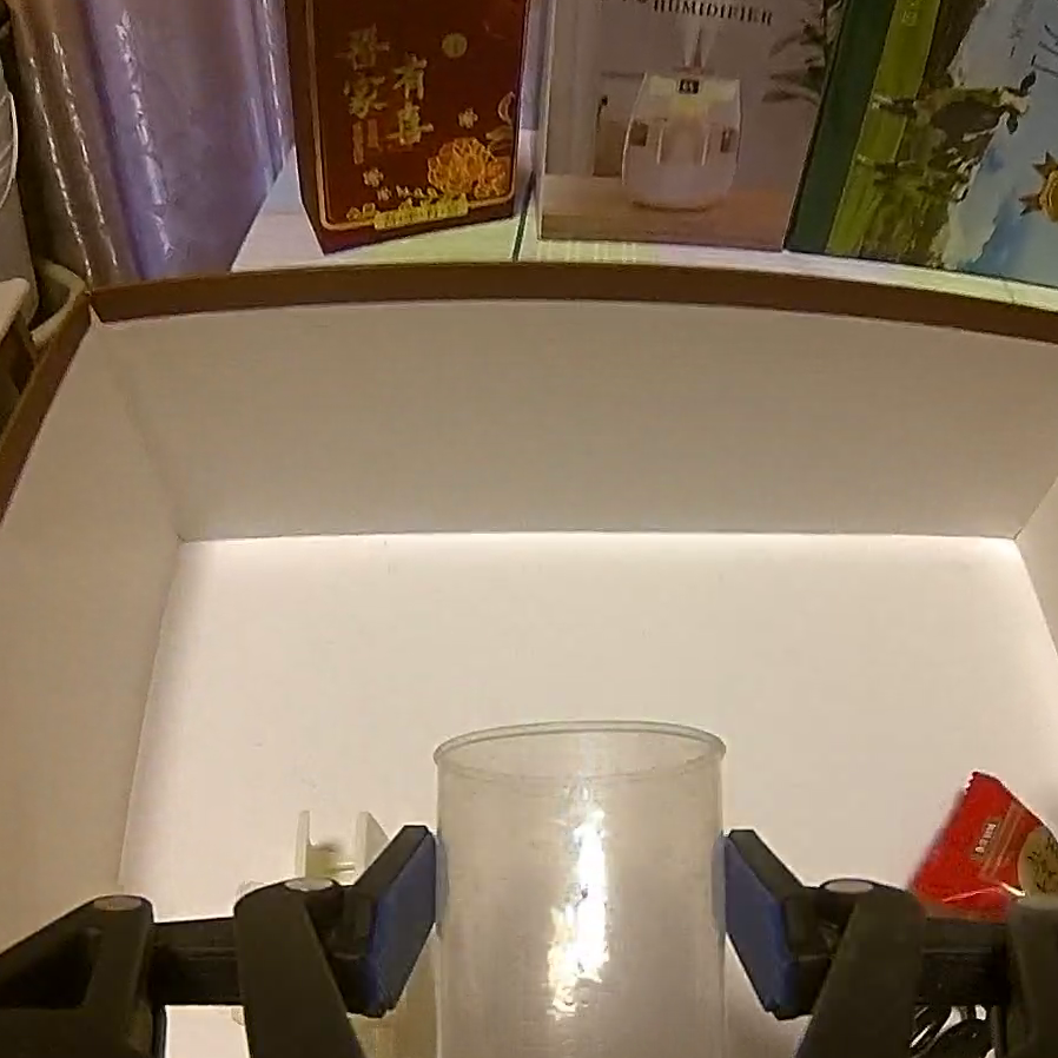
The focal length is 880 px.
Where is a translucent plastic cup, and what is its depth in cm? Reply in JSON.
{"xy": [580, 904], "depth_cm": 12.5}
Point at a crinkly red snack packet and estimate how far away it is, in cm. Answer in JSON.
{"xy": [992, 855], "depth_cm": 23.5}
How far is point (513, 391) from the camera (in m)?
0.257
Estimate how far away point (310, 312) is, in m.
0.224
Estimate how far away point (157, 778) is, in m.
0.255
